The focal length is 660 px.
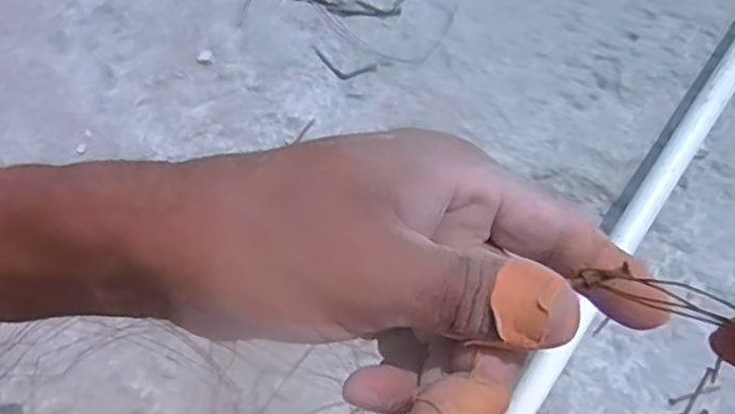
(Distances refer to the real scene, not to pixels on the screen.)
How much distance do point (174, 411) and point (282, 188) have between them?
472 mm

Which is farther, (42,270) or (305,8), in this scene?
(305,8)

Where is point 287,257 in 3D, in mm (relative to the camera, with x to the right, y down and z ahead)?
(-21, 13, 170)

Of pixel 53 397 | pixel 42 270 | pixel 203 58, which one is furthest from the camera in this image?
pixel 203 58

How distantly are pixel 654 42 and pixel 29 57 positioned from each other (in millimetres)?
629

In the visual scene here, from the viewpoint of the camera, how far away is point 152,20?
0.660 metres

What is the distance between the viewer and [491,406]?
19.0 cm

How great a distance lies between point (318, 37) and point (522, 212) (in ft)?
1.701

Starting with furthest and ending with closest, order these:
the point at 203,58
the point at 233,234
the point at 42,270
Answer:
the point at 203,58, the point at 42,270, the point at 233,234

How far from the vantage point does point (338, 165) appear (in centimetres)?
18.1

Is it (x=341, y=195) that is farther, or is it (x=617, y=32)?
(x=617, y=32)

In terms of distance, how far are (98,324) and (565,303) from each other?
19.83 inches

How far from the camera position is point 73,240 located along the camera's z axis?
0.594ft

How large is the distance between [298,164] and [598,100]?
578mm

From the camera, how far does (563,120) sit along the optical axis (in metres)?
0.684

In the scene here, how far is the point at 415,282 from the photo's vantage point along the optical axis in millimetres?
177

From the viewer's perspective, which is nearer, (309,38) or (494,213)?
(494,213)

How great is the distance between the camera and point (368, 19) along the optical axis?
2.266 ft

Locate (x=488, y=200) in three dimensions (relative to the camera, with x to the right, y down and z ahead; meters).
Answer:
(0.035, -0.002, 0.197)

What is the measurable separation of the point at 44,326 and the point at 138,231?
0.468 meters

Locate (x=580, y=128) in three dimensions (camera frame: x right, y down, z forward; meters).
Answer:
(0.211, -0.078, 0.683)

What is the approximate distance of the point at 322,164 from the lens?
181 mm

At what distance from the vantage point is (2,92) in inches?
24.47
